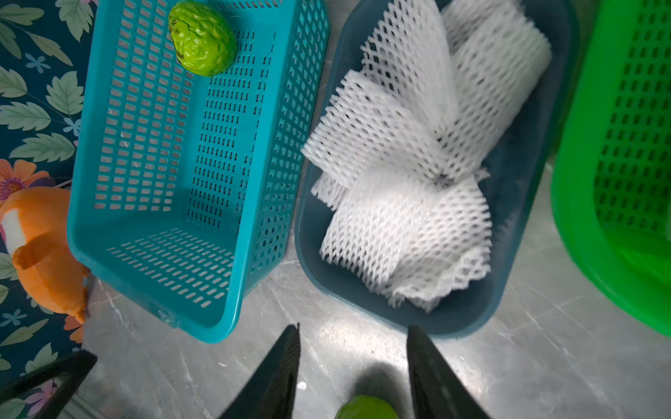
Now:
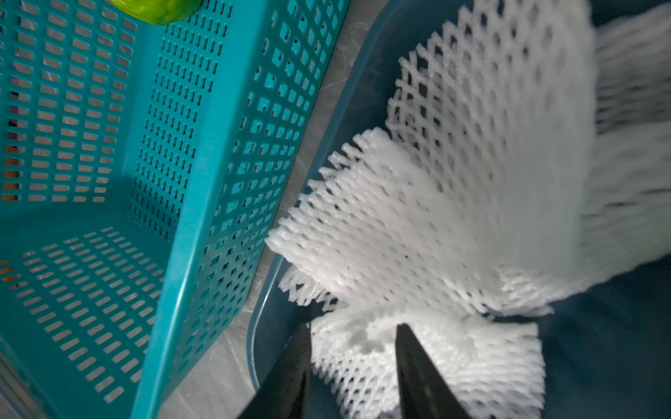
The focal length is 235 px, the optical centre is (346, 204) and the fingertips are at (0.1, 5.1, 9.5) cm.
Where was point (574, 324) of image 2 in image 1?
[498, 196]
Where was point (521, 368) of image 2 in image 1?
[473, 208]
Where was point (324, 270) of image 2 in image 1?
[337, 166]
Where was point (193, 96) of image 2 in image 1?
[232, 118]
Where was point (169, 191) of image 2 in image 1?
[219, 190]
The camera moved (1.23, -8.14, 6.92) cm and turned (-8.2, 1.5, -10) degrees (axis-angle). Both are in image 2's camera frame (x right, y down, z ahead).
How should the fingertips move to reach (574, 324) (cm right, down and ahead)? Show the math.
Same point in image 1: (498, 196)
Lens distortion: small
Corrected for the turn = (498, 196) rotated by (8.2, -1.5, 10) degrees = (492, 188)
Disparity in y = 188 − 324 = -136 px
Pixels from centre = 188 − 204 = -16 px
Depth = (focal length × move down − pixels from centre × move ahead) ÷ disparity = (235 × (-8.14) − (-16) × 6.92) ÷ (-136) = (-1912.9 − (-110.72)) ÷ (-136) = -1802.18 ÷ (-136) = 13.3 cm
Right of the camera ≈ 12.9 cm
Down from the camera ≈ 6.3 cm
Offset = (right, down, depth) − fingertips = (12.9, 6.3, 13.3) − (0.1, 5.1, 9.5) = (12.8, 1.2, 3.8) cm
Between the fingers? no
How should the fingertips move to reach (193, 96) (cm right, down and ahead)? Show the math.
Same point in image 1: (232, 118)
Lens distortion: small
Corrected for the turn = (232, 118) rotated by (8.2, -1.5, 10) degrees = (237, 55)
Disparity in x = 237 − 193 = 44 px
Pixels from centre = 237 − 346 = -109 px
Depth = (focal length × move right − pixels from centre × move ahead) ÷ disparity = (235 × 1.23 − (-109) × 6.92) ÷ 44 = (289.05 − (-754.28)) ÷ 44 = 1043.33 ÷ 44 = 23.7 cm
Right of the camera ≈ -15.6 cm
Down from the camera ≈ -10.2 cm
Offset = (right, down, depth) − fingertips = (-15.6, -10.2, 23.7) − (0.1, 5.1, 9.5) = (-15.7, -15.3, 14.2) cm
Between the fingers? no
